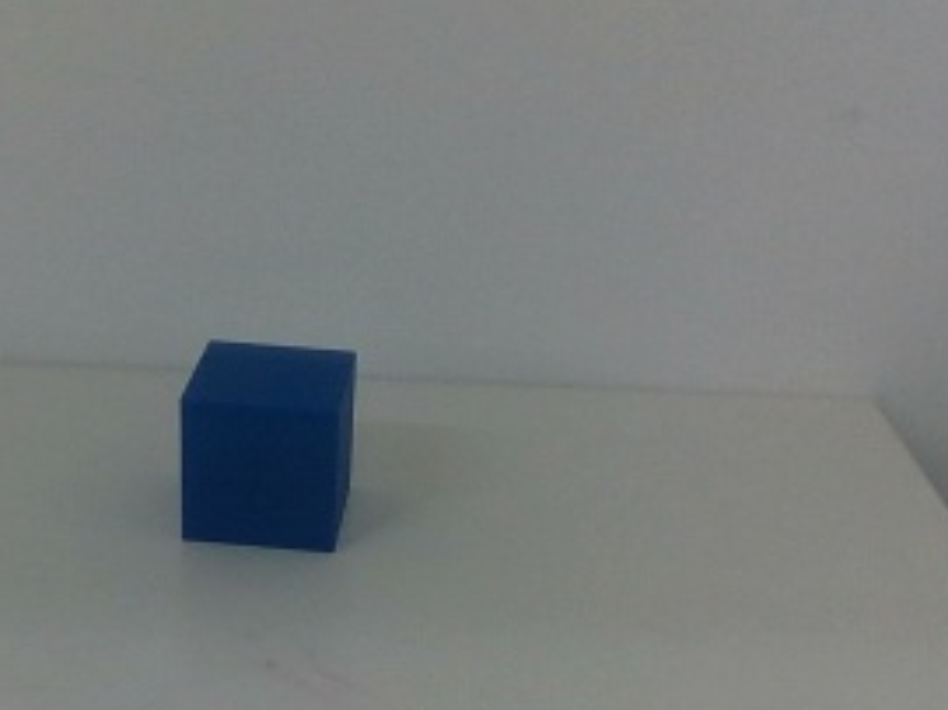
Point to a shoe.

No shoe in view, so I can't say.

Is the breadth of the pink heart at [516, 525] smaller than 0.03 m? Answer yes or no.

I can't answer that: there isn't a pink heart in the photo.

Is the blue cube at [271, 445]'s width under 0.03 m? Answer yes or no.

no

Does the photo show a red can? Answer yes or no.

no

